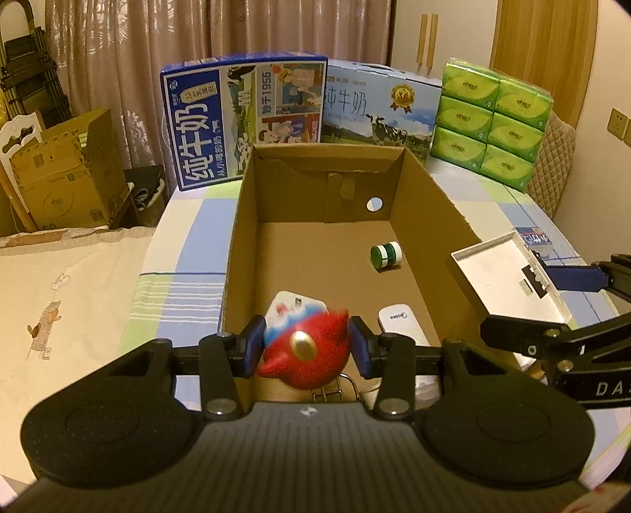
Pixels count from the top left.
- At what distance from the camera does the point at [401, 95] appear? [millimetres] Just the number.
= 486
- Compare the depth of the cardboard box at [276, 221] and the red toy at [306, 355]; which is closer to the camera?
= red toy
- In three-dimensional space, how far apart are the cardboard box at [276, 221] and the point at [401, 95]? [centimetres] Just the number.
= 34.0
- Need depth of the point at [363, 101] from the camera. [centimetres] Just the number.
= 52.6
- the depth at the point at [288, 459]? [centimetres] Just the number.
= 4.5
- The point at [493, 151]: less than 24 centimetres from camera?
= No.
